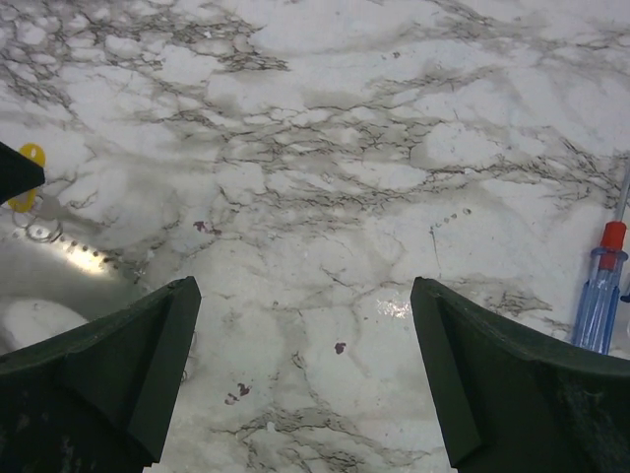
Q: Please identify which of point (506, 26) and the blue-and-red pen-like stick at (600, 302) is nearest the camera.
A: the blue-and-red pen-like stick at (600, 302)
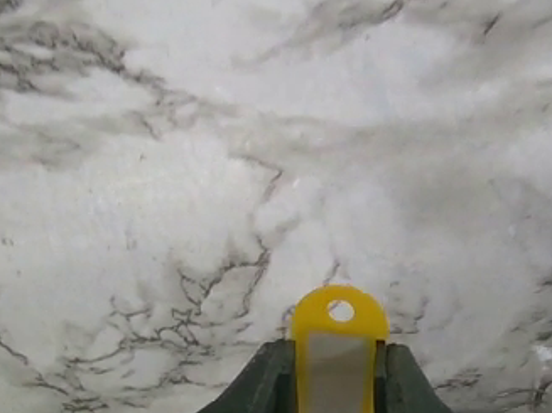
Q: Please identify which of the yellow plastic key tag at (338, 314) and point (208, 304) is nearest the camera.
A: the yellow plastic key tag at (338, 314)
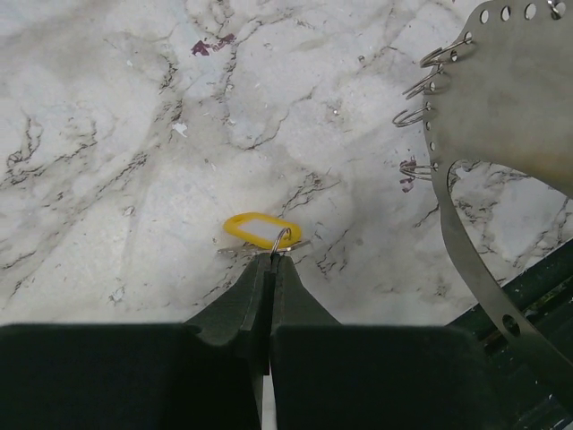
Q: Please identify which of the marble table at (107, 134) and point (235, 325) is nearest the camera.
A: point (235, 325)
